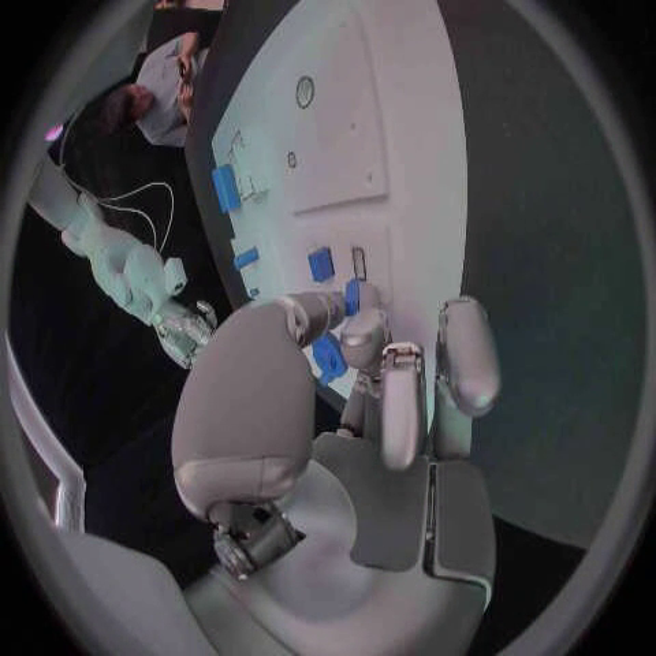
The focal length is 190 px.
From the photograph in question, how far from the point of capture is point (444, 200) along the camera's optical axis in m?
0.088

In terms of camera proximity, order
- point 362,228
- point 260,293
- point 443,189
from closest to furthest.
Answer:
point 443,189, point 362,228, point 260,293

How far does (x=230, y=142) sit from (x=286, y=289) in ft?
0.660

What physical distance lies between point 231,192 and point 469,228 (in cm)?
29.6

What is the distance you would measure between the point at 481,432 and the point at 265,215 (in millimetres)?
320

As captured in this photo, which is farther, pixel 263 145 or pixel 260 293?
pixel 260 293

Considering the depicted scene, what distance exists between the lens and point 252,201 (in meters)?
0.226

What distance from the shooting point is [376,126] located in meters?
0.088

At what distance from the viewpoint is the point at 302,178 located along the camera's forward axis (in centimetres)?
14.4

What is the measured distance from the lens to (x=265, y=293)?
0.312 m

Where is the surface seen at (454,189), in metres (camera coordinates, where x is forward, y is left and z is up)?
(0.081, -0.071, 0.064)

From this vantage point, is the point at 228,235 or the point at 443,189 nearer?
the point at 443,189

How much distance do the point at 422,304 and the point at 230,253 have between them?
1.365 feet

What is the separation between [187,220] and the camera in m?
0.434

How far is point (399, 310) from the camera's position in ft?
0.491

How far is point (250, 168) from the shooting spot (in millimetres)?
171

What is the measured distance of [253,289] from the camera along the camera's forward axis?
33.3 centimetres

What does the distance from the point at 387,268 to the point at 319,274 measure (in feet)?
0.199

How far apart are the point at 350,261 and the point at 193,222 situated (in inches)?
22.19

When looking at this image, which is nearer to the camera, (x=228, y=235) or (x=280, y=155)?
(x=280, y=155)

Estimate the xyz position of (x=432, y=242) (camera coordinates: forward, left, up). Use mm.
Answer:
(106, -66, 45)

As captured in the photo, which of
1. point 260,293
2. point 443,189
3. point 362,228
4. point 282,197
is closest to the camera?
point 443,189

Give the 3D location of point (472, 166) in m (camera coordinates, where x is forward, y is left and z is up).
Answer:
(0.069, -0.077, 0.071)
